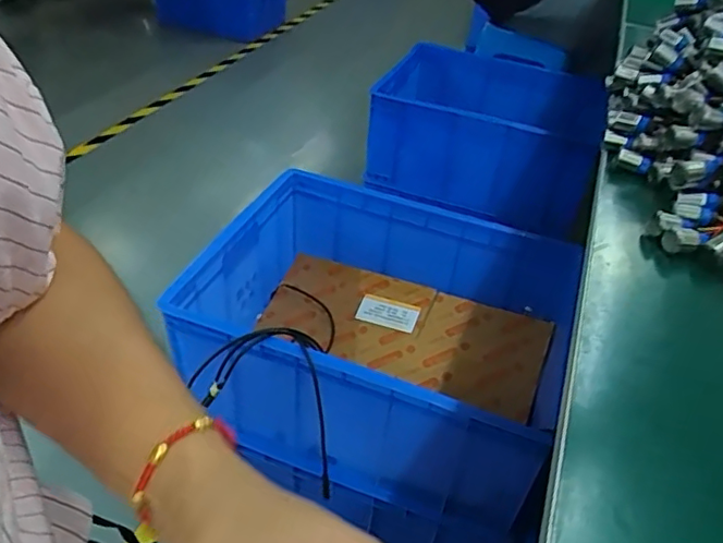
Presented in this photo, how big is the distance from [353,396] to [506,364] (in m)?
0.285

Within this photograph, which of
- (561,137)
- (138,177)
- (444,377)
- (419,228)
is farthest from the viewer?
(138,177)

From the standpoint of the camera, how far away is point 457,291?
1064 mm

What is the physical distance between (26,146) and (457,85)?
141.8cm

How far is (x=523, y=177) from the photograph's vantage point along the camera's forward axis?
139.4cm

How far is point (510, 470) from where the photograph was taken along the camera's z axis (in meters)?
0.745

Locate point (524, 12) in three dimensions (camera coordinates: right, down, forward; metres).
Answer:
(0.467, -0.742, 1.757)

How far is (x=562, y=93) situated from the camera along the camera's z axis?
146.9 cm

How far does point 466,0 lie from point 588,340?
5.615 ft

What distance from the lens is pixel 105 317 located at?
1.100 feet

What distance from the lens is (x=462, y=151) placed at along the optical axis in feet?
4.604

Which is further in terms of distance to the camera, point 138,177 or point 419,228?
point 138,177

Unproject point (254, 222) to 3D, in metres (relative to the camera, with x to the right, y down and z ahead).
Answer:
(-0.168, -0.076, 0.956)

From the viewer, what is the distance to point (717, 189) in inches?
20.71

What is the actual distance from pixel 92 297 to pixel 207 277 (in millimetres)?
558

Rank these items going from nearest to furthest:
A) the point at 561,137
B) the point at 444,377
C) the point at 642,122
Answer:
the point at 642,122
the point at 444,377
the point at 561,137

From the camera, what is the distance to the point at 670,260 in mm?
478

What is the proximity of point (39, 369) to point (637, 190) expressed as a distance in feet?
1.642

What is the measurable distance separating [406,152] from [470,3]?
0.665m

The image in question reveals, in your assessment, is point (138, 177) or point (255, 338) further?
point (138, 177)

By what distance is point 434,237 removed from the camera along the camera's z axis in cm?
103.0

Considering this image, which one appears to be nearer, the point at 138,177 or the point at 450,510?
the point at 450,510

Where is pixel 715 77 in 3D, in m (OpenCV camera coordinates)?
(0.327, -0.178, 0.564)
